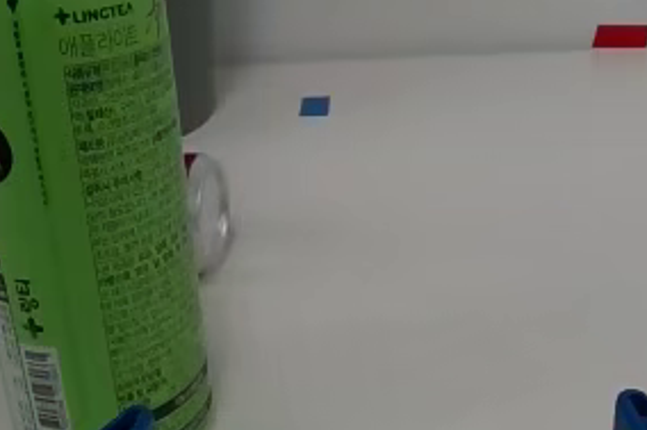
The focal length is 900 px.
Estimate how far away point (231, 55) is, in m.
0.689
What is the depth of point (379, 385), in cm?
32.4
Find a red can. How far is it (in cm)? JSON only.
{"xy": [208, 210], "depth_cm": 38.6}
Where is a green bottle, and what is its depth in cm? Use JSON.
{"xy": [58, 139], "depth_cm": 22.5}
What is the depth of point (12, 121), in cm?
22.1
